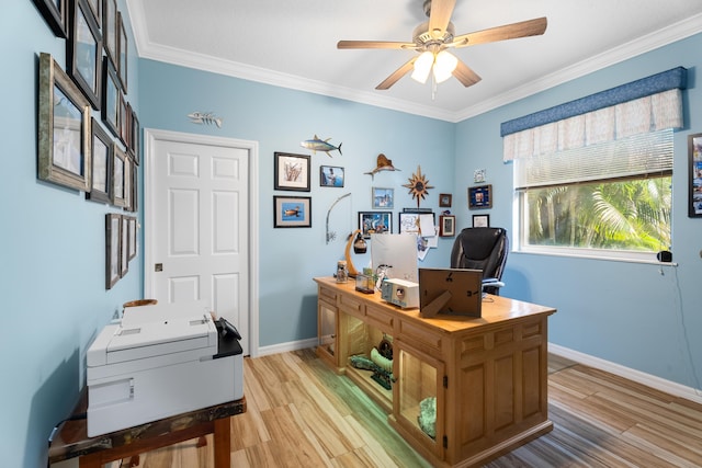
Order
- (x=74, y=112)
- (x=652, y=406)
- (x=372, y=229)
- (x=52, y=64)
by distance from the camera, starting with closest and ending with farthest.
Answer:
(x=52, y=64) → (x=74, y=112) → (x=652, y=406) → (x=372, y=229)

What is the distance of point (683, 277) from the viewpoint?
242 cm

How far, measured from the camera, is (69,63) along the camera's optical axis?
3.33 feet

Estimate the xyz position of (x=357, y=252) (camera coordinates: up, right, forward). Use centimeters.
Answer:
(-17, 6, 296)

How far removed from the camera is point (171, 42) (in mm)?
2668

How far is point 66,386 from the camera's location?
1.04 metres

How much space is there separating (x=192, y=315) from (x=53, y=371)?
17.8 inches

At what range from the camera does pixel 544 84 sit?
10.8ft

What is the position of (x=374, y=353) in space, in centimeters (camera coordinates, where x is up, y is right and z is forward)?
(-96, 19, 260)

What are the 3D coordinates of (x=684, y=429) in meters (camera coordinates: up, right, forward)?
(-1.23, 2.11, 2.04)

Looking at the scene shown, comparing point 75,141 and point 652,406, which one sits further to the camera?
point 652,406

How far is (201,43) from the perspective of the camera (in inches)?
106

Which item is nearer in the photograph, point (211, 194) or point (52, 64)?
point (52, 64)

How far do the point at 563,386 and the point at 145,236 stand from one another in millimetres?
3622

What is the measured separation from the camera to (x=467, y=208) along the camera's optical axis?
4.21 metres

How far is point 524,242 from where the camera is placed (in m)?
3.64

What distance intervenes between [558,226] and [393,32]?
97.3 inches

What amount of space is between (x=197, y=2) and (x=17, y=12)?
1862mm

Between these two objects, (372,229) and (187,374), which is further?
(372,229)

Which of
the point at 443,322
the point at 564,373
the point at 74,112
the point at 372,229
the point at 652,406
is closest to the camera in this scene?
the point at 74,112

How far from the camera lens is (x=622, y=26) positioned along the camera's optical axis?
8.00ft

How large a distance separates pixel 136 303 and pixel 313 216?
1830mm

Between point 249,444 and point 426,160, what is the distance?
351cm
